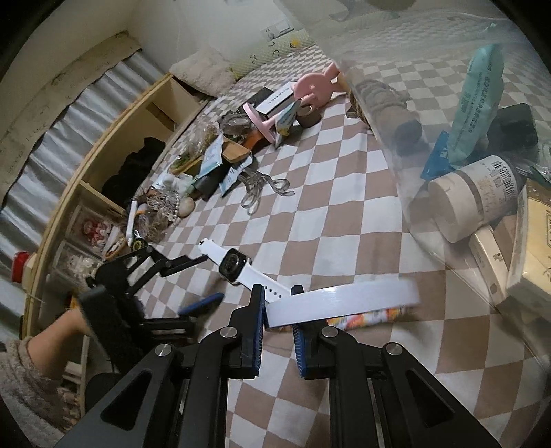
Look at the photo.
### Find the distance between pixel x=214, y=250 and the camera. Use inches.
9.5 inches.

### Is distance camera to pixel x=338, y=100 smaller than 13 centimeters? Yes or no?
no

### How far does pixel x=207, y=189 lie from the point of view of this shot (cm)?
It's about 40.4 centimeters away.

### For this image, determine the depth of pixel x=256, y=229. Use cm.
Approximately 26.6 centimeters.

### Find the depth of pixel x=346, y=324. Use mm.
Pixel x=346, y=324 sits about 137 millimeters away.

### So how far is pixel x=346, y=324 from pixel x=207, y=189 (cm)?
Around 36.4 centimeters.

